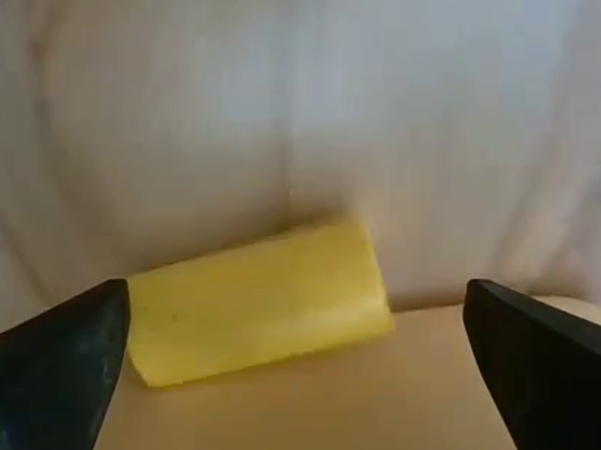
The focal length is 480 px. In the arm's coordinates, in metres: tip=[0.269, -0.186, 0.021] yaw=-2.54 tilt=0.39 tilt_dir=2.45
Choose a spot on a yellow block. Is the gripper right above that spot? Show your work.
Yellow block: at (257, 303)
Where the gripper would land: (288, 273)
Gap right in the image: about -0.008 m
Gap up in the image: about -0.006 m
Image right, in the arm's axes = (cos(yaw), sin(yaw)) = (cos(-2.54), sin(-2.54)) = (-0.824, -0.566)
Image up, in the arm's axes = (-sin(yaw), cos(yaw)) = (0.566, -0.824)
Move = gap right * image right + gap up * image up = -0.008 * (-0.824, -0.566) + (-0.006) * (0.566, -0.824) = (0.003, 0.009) m
New position = tip + move = (0.269, -0.186) + (0.003, 0.009) = (0.272, -0.177) m
Length of the move = sqrt(0.003^2 + 0.009^2) = 0.009 m
Lined up (within 0.02 m)? 0.009 < 0.02, so yes
